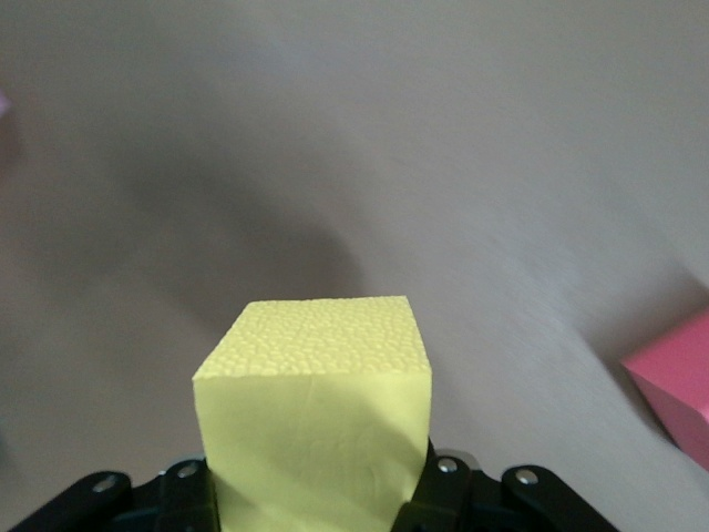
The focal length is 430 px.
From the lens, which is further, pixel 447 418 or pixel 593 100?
pixel 447 418

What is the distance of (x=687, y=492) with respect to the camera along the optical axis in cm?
23.0

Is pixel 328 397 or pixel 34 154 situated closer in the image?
pixel 328 397

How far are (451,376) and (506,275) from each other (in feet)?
0.203

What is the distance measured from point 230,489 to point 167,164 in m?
0.179

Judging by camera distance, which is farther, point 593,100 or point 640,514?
point 640,514

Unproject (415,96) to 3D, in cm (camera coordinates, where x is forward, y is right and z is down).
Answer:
(21.7, 3.0, -8.7)

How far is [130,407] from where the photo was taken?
250 mm

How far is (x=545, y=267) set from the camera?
8.73 inches

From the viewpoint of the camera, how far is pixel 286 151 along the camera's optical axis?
0.738 ft

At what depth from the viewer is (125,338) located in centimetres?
24.5

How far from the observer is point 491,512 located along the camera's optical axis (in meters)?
0.103

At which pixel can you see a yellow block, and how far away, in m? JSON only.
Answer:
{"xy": [316, 416], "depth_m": 0.105}

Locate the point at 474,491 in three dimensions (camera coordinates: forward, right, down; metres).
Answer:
(0.105, 0.029, 0.055)

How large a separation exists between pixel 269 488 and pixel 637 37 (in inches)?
9.83

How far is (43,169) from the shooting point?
0.237 m

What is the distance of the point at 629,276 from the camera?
21.9 centimetres

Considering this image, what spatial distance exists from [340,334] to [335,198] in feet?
0.380
